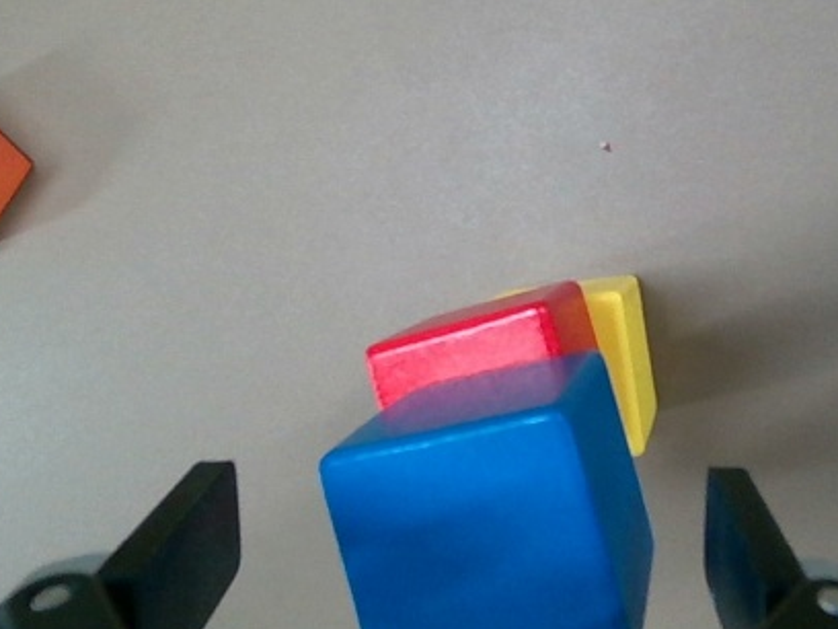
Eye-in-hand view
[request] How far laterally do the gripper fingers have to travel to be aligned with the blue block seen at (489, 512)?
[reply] right 0.3cm
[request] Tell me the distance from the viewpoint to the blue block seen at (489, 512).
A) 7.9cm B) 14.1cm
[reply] B
